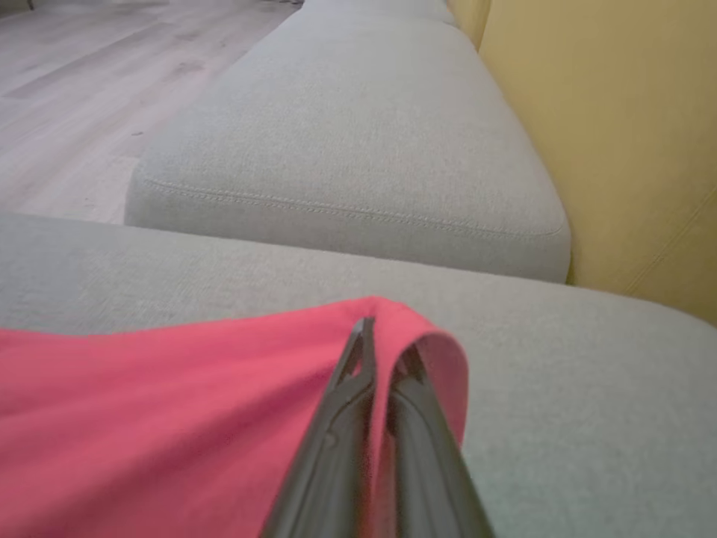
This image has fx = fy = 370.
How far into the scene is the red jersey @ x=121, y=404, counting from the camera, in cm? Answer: 15.1 cm
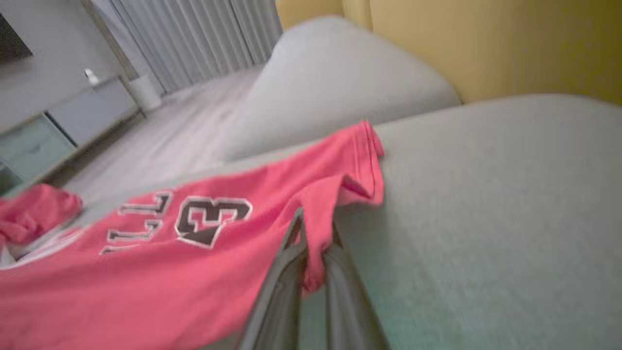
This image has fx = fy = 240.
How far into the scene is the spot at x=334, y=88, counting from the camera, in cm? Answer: 56.3 cm
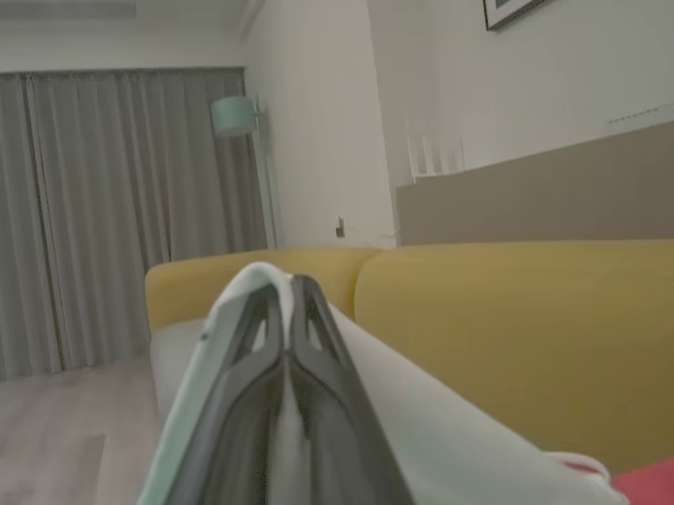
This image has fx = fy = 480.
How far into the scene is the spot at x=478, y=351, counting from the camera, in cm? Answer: 101.7 cm
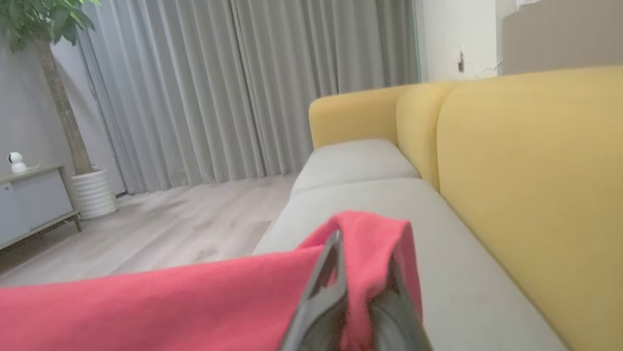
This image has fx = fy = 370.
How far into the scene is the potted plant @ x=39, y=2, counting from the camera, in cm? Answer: 271.9 cm
